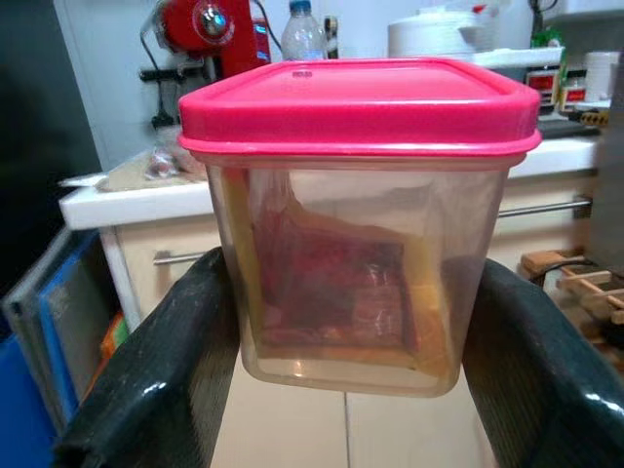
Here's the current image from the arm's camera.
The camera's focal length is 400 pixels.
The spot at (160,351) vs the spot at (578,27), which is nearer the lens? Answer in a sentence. It looks like the spot at (160,351) is nearer.
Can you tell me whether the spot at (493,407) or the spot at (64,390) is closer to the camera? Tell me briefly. Going with the spot at (493,407).
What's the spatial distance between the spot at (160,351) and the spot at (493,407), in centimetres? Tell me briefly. Estimated: 5.9 centimeters.
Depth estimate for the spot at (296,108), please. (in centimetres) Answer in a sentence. I'd say 6.1 centimeters.
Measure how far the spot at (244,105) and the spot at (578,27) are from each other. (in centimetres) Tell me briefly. About 117.3 centimeters, straight-line.
